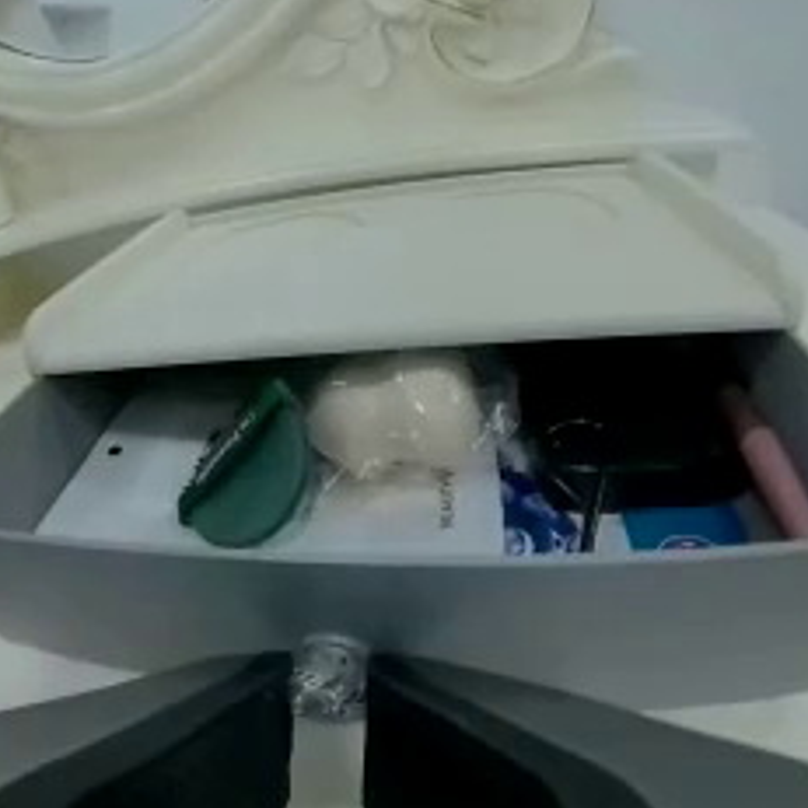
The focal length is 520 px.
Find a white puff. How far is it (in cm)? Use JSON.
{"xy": [397, 421], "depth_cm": 14.4}
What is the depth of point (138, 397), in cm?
20.5
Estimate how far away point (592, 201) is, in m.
0.195
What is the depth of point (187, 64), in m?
0.331
